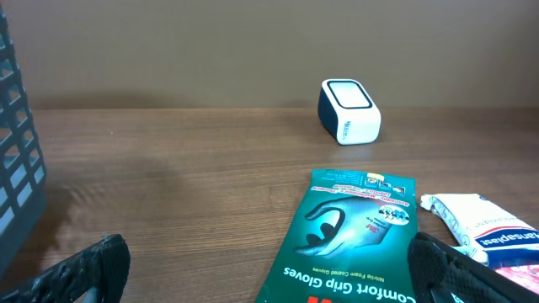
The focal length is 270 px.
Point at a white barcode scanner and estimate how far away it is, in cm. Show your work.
Position in the image: (349, 112)
Edge pixels: (318, 111), (379, 111)
Span in pixels = 379 − 318 = 61 px
Actual span ≈ 11.6 cm
Distance from the camera = focal length × actual span ÷ span in pixels = 270 × 11.6 ÷ 61 = 51.3 cm
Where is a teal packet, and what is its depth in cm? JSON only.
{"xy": [341, 262], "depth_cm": 26.6}
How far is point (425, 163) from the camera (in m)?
0.48
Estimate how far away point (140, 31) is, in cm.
51.0
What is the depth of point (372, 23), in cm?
56.7
